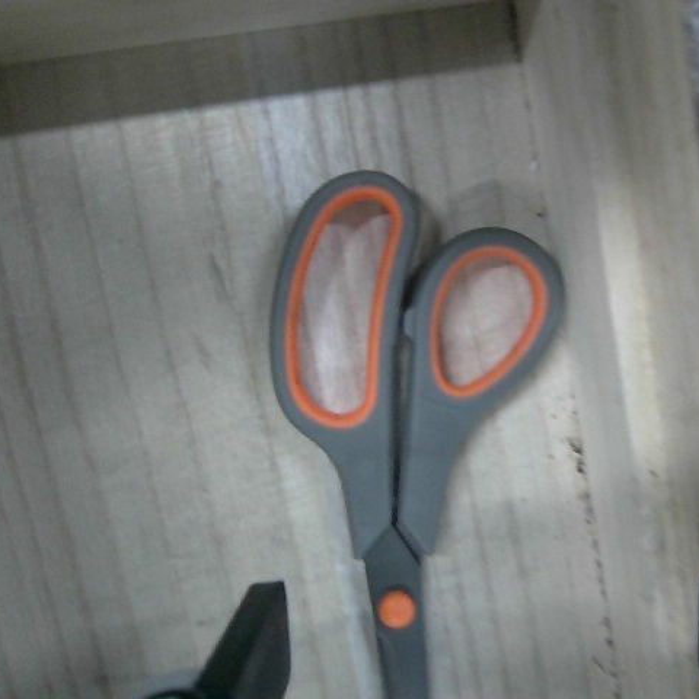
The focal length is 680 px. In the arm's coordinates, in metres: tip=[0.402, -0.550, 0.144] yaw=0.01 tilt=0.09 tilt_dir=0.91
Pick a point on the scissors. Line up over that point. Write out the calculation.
Scissors: at (392, 447)
Going straight down, the gripper lands at: (471, 540)
Error right in the image ≈ -0.023 m
Error up in the image ≈ 0.030 m
Image right, in the arm's axes = (cos(yaw), sin(yaw)) = (cos(0.01), sin(0.01)) = (1.000, 0.010)
Image up, in the arm's axes = (-sin(yaw), cos(yaw)) = (-0.010, 1.000)
Move = error right × image right + error up × image up = -0.023 × (1.000, 0.010) + 0.030 × (-0.010, 1.000) = (-0.023, 0.030) m
Goal = tip + move = (0.402, -0.550) + (-0.023, 0.030) = (0.379, -0.520) m
Distance to move = √((-0.023)² + 0.030²) = 0.038 m
Lined up before the move (within 0.02 m)? 0.038 ≥ 0.02, so no
